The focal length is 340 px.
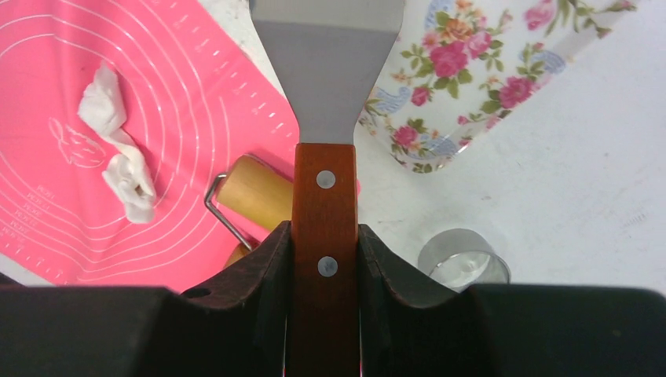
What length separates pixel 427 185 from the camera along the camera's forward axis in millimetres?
280

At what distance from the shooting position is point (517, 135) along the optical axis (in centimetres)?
26.2

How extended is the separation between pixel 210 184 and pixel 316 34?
190mm

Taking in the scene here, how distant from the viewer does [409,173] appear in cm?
27.6

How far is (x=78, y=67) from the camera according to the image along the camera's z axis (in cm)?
23.9

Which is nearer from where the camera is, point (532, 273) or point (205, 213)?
point (205, 213)

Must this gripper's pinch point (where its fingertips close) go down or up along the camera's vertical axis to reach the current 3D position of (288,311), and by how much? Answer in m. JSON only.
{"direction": "down", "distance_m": 0.021}

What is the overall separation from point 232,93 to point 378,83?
10.6 centimetres

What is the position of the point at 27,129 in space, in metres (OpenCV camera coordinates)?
(-0.233, -0.045, 0.259)

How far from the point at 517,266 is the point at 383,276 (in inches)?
11.19

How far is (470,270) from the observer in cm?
31.4

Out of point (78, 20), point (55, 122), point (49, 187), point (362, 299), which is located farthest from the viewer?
point (49, 187)

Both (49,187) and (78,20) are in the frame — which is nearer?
(78,20)

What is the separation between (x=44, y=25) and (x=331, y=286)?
10.57 inches

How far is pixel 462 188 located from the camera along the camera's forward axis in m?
0.28

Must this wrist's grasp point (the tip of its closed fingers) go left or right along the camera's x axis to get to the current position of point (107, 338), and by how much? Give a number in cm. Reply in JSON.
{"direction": "left", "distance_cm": 1.7}

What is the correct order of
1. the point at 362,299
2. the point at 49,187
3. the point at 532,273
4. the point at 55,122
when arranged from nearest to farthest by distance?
the point at 362,299 → the point at 55,122 → the point at 49,187 → the point at 532,273

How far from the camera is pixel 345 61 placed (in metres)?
0.12

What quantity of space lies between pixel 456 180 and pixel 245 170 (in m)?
0.17

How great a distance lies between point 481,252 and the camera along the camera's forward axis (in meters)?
0.28

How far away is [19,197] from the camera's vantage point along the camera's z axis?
283mm

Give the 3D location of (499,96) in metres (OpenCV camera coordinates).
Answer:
(0.123, -0.066, 0.246)

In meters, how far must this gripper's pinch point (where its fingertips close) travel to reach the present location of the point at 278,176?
0.12

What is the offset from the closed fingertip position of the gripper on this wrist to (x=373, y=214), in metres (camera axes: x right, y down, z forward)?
(0.040, 0.005, 0.143)

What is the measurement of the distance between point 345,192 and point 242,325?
72 millimetres

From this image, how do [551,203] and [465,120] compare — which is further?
[551,203]

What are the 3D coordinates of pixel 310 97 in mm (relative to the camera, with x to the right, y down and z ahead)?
(-7, -32, 123)
